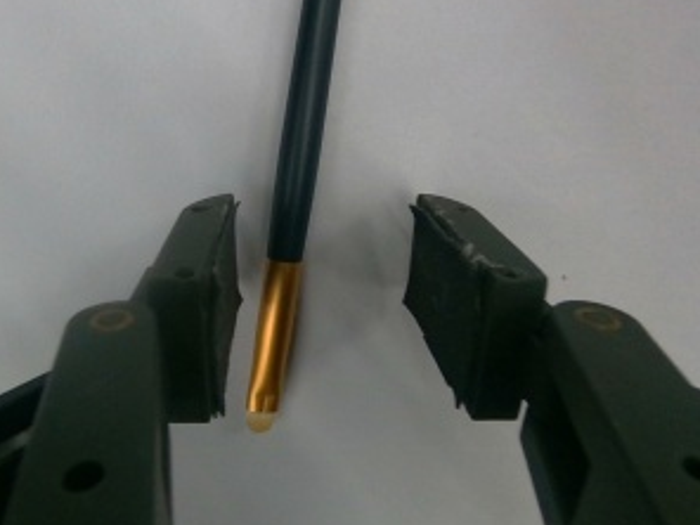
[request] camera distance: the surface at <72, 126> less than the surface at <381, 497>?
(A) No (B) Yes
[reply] B
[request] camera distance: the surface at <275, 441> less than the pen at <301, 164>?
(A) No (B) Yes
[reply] A
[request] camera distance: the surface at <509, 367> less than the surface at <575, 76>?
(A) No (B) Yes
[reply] B
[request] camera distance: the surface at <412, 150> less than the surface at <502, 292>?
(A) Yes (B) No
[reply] B
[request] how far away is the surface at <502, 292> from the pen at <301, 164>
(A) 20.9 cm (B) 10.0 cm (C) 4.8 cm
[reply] C
